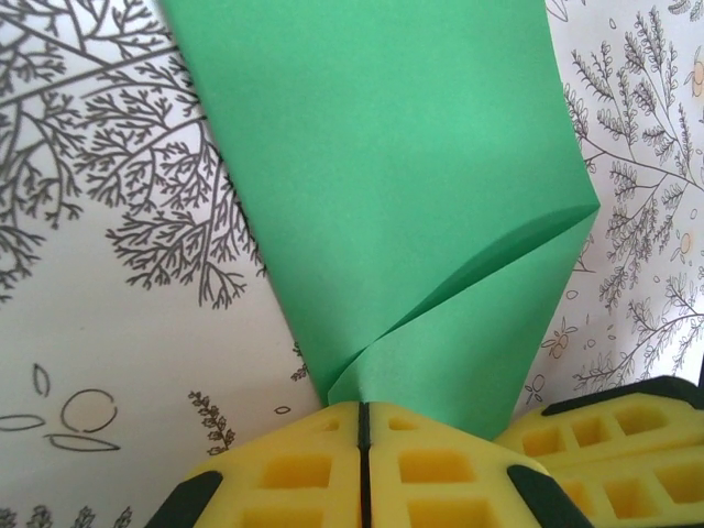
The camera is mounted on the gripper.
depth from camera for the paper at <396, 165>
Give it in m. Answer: Approx. 0.093 m.
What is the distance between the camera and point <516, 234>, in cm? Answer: Approx. 11.7 cm.
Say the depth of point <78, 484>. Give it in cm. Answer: Approx. 6.7 cm.
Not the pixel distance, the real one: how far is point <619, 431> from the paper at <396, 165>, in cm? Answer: Approx. 8.3 cm.
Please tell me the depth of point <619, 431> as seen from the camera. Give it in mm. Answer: Approx. 102 mm.
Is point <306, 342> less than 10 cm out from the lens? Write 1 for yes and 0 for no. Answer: 1
